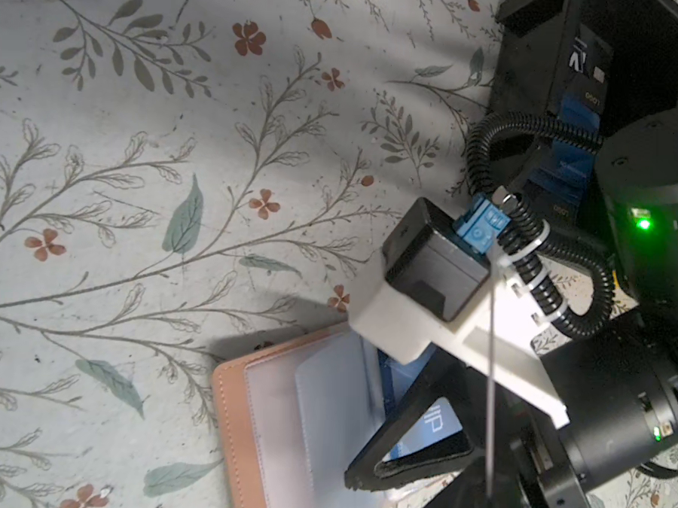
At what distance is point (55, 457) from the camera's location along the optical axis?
0.254m

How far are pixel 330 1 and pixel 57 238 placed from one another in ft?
0.554

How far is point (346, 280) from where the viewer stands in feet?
0.964

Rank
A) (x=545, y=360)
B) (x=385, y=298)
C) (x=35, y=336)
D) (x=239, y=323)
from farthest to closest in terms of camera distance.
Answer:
1. (x=239, y=323)
2. (x=35, y=336)
3. (x=545, y=360)
4. (x=385, y=298)

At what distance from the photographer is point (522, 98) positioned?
282mm

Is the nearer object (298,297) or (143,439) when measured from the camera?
(143,439)

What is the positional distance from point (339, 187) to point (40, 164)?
0.126m

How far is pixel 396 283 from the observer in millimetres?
175

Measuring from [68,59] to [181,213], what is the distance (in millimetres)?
74

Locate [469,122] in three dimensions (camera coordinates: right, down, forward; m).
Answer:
(0.086, -0.081, 0.320)

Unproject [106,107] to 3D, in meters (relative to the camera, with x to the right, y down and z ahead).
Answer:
(-0.096, -0.062, 0.257)

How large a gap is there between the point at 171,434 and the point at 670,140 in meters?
0.246

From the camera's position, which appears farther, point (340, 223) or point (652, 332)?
point (340, 223)

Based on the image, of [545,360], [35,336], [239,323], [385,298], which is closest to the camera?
[385,298]

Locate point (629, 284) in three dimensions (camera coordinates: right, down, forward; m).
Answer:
(0.118, 0.012, 0.187)

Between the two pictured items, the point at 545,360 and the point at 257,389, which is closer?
the point at 545,360

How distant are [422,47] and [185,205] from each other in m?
0.161

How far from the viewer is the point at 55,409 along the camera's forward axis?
0.254m

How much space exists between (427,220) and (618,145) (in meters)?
0.080

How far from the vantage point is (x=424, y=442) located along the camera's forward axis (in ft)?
0.855

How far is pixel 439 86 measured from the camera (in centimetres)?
31.2

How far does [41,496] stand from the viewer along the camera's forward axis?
253 mm

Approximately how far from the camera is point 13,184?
247 millimetres
